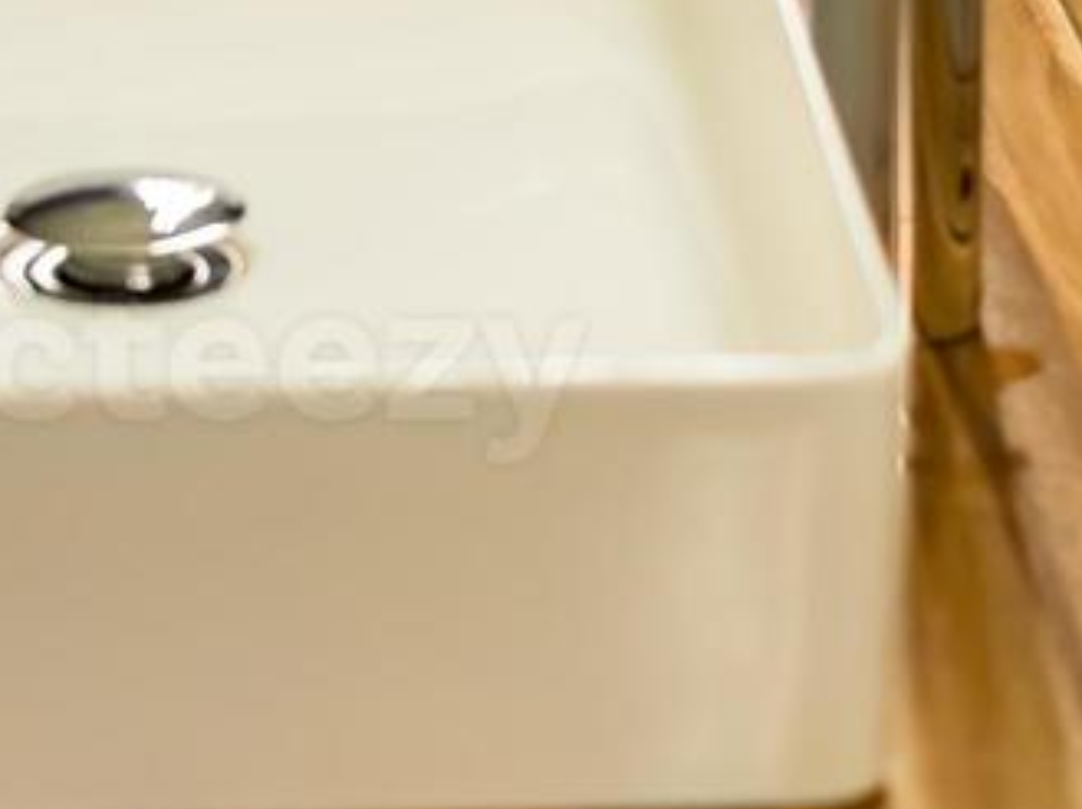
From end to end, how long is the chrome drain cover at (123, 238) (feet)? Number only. 0.2
